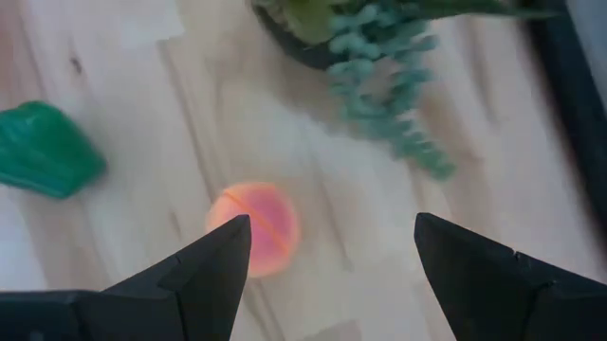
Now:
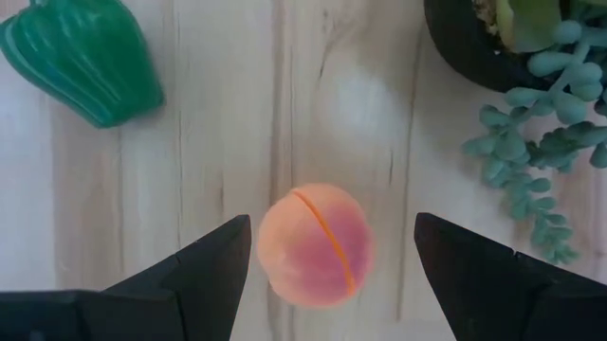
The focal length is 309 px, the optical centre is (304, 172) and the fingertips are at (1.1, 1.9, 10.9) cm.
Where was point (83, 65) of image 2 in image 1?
[35, 158]
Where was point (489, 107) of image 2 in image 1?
[332, 84]
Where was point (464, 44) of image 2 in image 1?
[290, 50]
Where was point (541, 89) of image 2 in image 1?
[344, 61]
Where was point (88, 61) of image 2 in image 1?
[38, 153]
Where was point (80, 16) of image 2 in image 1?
[21, 123]
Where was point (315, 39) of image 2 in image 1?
[205, 79]
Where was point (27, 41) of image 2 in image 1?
out of view
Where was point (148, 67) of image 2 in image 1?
[84, 144]
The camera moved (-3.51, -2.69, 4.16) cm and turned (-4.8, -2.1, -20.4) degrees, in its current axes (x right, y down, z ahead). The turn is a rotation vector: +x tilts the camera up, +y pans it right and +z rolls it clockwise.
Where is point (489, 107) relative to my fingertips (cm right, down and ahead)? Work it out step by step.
Same point in image 1: (332, 84)
Lens distortion: small
Without the rotation = (332, 84) rotated by (4.8, 2.1, 20.4) degrees = (379, 73)
Disparity in x = 379 - 489 = -110 px
Pixels from centre = 379 - 304 = 75 px
Depth = (focal length × move right - pixels from centre × move ahead) / disparity = (309 × (-3.51) - 75 × 4.16) / (-110) = (-1084.59 - 312) / (-110) = -1396.59 / (-110) = 12.7 cm
Right of the camera = (x - centre x) × depth / focal length = (489 - 304) × 12.7 / 309 = 7.6 cm
Down from the camera = (y - centre y) × depth / focal length = (107 - 172) × 12.7 / 309 = -2.7 cm
Offset = (right, down, depth) - fingertips = (7.6, -2.7, 12.7) - (1.1, 1.9, 10.9) = (6.5, -4.6, 1.8) cm
Between the fingers? no
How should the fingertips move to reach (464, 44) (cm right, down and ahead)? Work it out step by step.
Same point in image 1: (290, 50)
Lens distortion: small
Without the rotation = (290, 50) rotated by (4.8, 2.1, 20.4) degrees = (351, 24)
Disparity in x = 351 - 464 = -113 px
Pixels from centre = 351 - 304 = 47 px
Depth = (focal length × move right - pixels from centre × move ahead) / disparity = (309 × (-3.51) - 47 × 4.16) / (-113) = (-1084.59 - 195.52) / (-113) = -1280.11 / (-113) = 11.3 cm
Right of the camera = (x - centre x) × depth / focal length = (464 - 304) × 11.3 / 309 = 5.9 cm
Down from the camera = (y - centre y) × depth / focal length = (44 - 172) × 11.3 / 309 = -4.7 cm
Offset = (right, down, depth) - fingertips = (5.9, -4.7, 11.3) - (1.1, 1.9, 10.9) = (4.8, -6.6, 0.4) cm
Between the fingers? no
